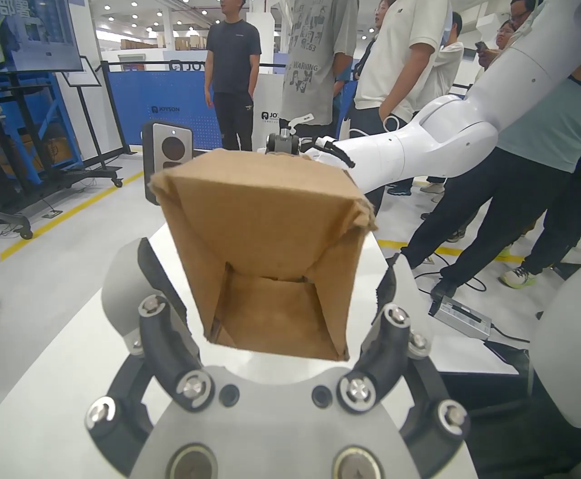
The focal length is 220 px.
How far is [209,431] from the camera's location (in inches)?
2.00

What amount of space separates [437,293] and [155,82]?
11.677 ft

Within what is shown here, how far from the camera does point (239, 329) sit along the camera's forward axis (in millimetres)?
105

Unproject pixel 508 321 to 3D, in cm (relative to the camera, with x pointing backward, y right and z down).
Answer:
(-111.4, 128.7, 43.7)

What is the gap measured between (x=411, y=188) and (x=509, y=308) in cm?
184.8

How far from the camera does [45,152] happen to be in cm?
181.1

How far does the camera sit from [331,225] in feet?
0.24

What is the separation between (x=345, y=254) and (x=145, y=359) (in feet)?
0.27

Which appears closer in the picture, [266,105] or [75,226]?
[75,226]

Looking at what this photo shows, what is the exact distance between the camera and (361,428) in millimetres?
52

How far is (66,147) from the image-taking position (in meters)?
2.22

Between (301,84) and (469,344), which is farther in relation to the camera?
(301,84)

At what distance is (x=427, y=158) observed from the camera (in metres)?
0.32

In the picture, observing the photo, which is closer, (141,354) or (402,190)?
(141,354)

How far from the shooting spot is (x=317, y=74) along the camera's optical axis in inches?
44.30

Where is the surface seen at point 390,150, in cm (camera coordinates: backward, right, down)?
(-30.3, 16.0, -13.3)

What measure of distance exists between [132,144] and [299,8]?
293.6 cm
